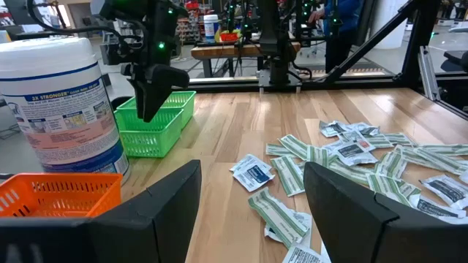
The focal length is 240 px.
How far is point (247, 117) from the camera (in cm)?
57.8
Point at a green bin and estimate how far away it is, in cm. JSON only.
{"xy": [150, 138], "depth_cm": 41.1}
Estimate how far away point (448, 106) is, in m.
0.549
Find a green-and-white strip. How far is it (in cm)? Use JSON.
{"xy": [289, 230], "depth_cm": 27.4}
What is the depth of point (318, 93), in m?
0.706
